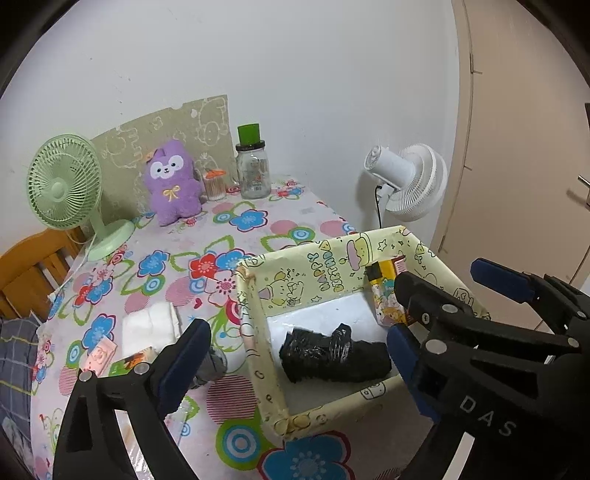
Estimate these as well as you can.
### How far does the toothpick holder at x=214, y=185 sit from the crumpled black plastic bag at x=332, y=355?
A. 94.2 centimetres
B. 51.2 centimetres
B

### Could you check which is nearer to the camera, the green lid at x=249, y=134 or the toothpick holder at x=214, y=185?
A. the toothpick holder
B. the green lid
B

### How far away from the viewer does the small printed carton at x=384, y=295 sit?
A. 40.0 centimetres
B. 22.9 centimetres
B

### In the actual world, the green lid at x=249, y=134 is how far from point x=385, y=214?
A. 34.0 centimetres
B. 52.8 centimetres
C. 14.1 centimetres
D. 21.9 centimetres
B

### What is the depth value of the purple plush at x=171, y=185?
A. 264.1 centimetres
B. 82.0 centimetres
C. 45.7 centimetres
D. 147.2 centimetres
C

